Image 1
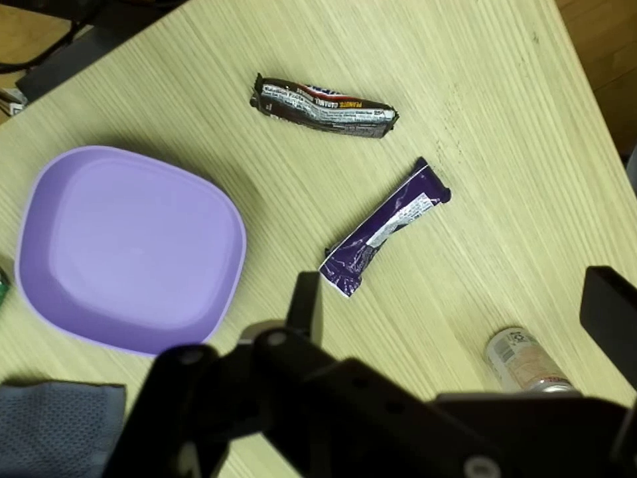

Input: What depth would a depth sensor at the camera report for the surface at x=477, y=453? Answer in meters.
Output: The camera is 0.070 m from the surface at x=477, y=453.
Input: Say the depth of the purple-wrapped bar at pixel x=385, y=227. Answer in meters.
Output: It's roughly 0.443 m from the lens.
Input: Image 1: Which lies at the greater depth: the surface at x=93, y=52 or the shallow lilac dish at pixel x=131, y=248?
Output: I'd go with the surface at x=93, y=52.
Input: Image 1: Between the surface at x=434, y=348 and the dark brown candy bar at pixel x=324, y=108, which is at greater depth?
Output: The surface at x=434, y=348 is further.
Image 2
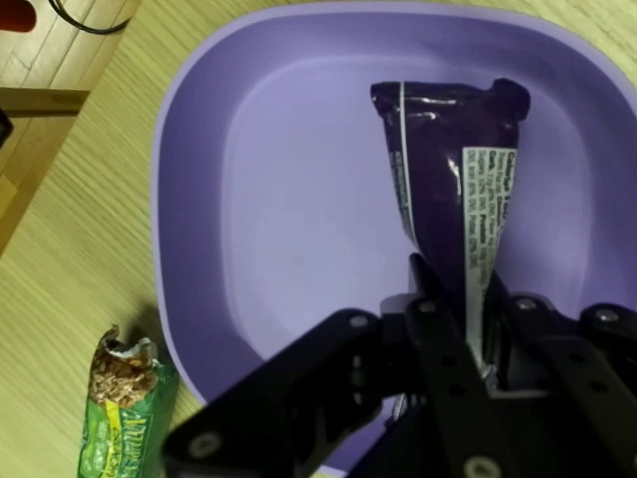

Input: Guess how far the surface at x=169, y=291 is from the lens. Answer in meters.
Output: Estimated at 0.215 m.
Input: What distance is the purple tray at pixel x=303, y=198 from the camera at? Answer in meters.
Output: 0.212 m from the camera.
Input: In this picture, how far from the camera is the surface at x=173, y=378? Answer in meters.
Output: Its depth is about 0.255 m.
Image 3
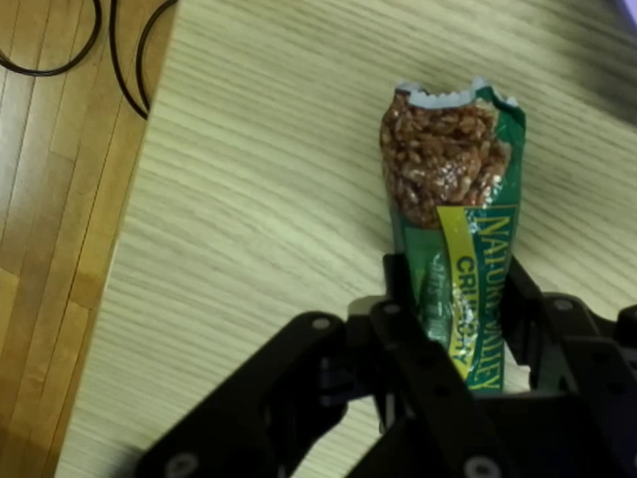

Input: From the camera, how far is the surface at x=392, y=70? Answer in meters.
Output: Roughly 0.156 m.
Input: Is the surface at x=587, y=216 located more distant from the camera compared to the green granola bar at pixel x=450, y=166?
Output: Yes
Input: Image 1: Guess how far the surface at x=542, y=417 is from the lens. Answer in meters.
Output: Somewhere near 0.085 m.
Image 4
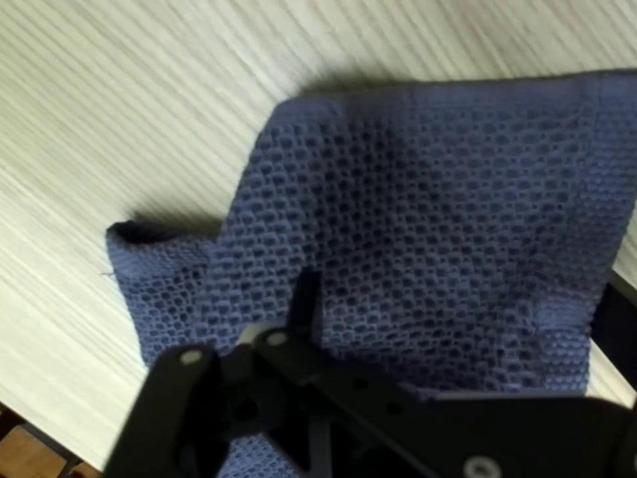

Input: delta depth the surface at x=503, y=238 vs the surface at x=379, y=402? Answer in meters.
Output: Roughly 0.072 m farther from the camera.
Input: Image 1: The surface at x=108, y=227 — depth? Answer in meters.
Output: Its depth is about 0.465 m.
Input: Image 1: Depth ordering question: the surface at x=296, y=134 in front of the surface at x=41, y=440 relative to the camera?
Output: Yes
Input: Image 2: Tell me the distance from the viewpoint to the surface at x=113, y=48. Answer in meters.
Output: Approximately 1.086 m.
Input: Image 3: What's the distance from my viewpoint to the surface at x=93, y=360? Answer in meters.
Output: It's 0.219 m away.
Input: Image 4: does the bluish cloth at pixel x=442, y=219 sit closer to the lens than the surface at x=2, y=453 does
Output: Yes
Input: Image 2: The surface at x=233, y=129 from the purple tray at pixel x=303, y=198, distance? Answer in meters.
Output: I'd say 0.043 m.
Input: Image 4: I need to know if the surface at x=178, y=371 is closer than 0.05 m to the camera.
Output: No
